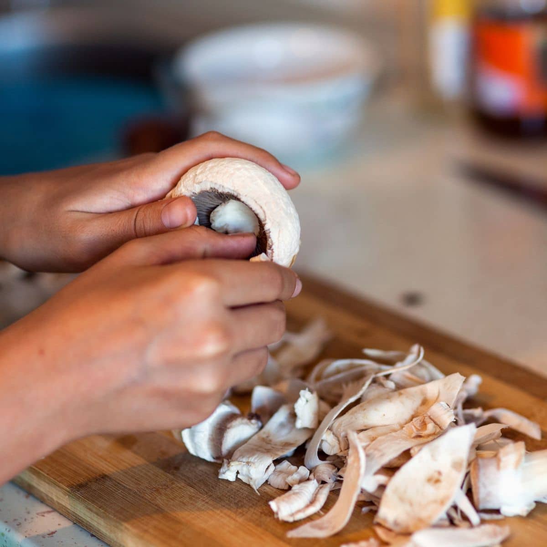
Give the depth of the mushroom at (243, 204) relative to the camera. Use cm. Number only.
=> 50.4
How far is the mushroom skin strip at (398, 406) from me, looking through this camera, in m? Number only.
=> 0.502
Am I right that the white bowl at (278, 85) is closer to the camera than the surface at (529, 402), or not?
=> no
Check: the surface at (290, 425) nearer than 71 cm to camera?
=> yes
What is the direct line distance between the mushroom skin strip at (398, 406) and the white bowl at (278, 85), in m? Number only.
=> 0.377
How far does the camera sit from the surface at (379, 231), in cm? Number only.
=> 74.4
